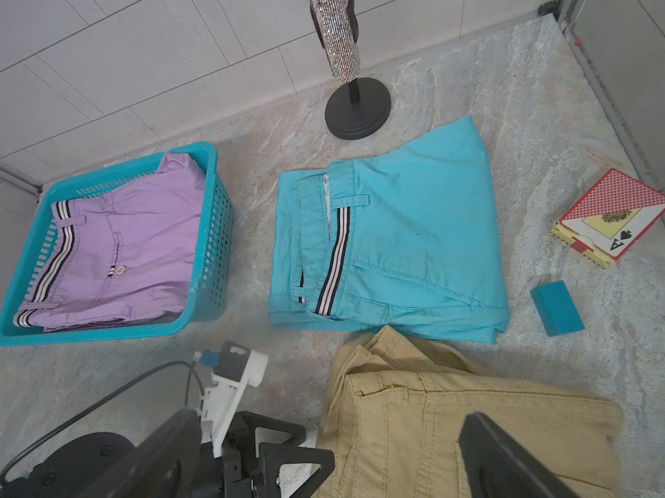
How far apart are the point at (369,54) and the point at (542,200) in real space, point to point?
14.8in
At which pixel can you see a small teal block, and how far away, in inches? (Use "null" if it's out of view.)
(558,308), 11.7in
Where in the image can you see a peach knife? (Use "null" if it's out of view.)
null
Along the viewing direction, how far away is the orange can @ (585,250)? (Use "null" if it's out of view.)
null
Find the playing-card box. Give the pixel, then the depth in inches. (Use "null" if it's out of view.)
(614,216), 12.5in
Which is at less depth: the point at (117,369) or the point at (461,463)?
the point at (461,463)
